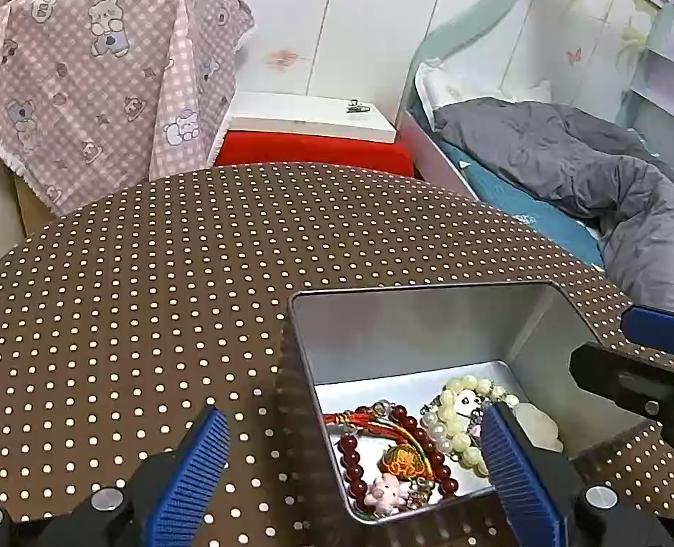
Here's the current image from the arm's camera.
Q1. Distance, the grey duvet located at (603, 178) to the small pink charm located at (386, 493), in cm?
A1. 115.8 centimetres

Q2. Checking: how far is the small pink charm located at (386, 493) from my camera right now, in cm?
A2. 17.6 centimetres

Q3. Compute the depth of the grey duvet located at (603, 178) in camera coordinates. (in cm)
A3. 102.7 centimetres

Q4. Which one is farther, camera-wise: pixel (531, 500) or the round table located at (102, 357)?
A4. the round table located at (102, 357)

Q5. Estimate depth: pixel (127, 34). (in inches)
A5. 28.3 inches

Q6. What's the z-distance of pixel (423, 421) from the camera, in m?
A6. 0.211 metres

